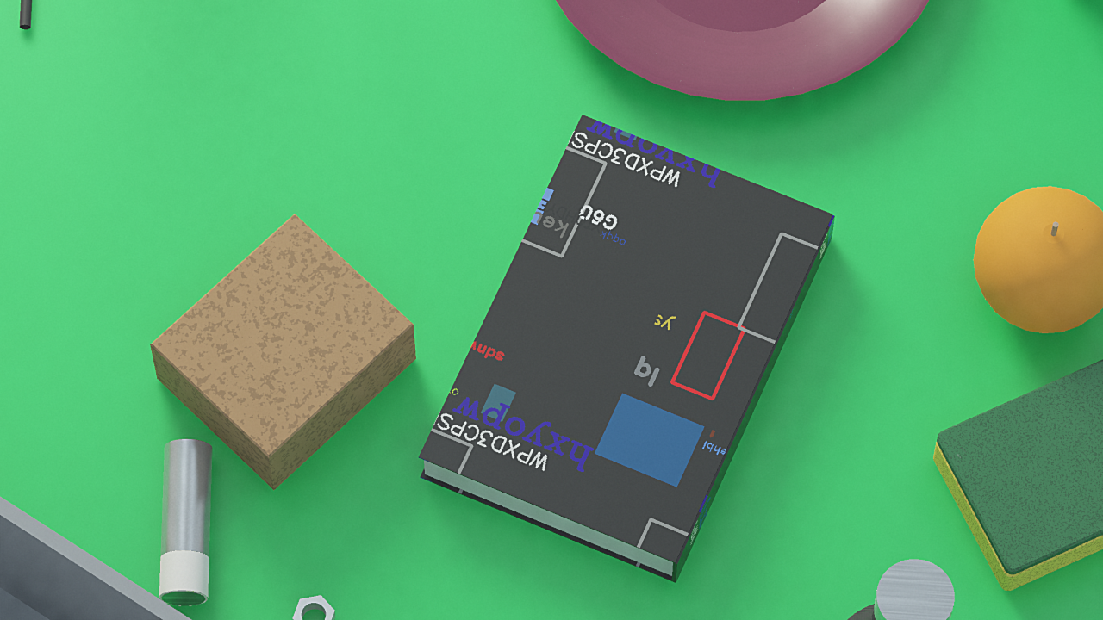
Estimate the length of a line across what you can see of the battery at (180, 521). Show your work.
Physical size ≈ 2.0 cm
Edges: (162, 521), (209, 523)
Size in pixels = √((209 − 162)² + (523 − 521)²) = 47 px
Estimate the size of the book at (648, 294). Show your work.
Physical size ≈ 17.9 cm
Edges: (543, 528), (707, 165)
Size in pixels = √((707 − 543)² + (528 − 165)²) = 398 px
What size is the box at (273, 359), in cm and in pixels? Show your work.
Physical size ≈ 9.5 cm
Edges: (204, 424), (363, 277)
Size in pixels = √((363 − 204)² + (424 − 277)²) = 217 px
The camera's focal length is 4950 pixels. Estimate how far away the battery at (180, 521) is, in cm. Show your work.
Depth = focal length × physical size ÷ size in pixels = 4950 × 2.0 ÷ 47 = 210.6 cm
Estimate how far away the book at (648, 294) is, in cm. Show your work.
Depth = focal length × physical size ÷ size in pixels = 4950 × 17.9 ÷ 398 = 222.6 cm
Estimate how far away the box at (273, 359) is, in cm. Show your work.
Depth = focal length × physical size ÷ size in pixels = 4950 × 9.5 ÷ 217 = 216.7 cm
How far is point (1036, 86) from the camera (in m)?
2.24
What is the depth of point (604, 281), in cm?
217.3
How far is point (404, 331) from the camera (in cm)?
214.8
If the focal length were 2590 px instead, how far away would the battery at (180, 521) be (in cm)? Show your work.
Depth = focal length × physical size ÷ size in pixels = 2590 × 2.0 ÷ 47 = 110.2 cm
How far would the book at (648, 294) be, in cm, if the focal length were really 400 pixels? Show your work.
Depth = focal length × physical size ÷ size in pixels = 400 × 17.9 ÷ 398 = 18.0 cm
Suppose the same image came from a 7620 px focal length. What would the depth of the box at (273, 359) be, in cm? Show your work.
Depth = focal length × physical size ÷ size in pixels = 7620 × 9.5 ÷ 217 = 333.6 cm
